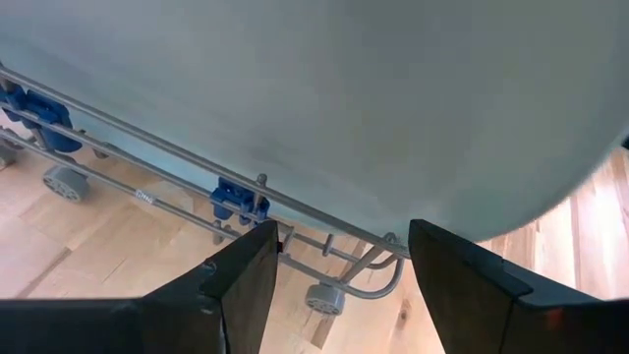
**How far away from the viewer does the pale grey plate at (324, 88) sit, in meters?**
In camera coordinates, the pale grey plate at (324, 88) has a depth of 0.098 m.

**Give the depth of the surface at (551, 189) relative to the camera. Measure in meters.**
The surface at (551, 189) has a depth from the camera of 0.092 m.

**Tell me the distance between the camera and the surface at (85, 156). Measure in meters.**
The camera's distance to the surface at (85, 156) comes out to 0.237 m.

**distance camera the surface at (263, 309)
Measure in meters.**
From the viewpoint of this photo, the surface at (263, 309) is 0.087 m away.

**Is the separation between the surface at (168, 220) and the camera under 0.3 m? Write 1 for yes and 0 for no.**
1

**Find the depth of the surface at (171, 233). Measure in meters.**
From where the picture was taken, the surface at (171, 233) is about 0.231 m away.

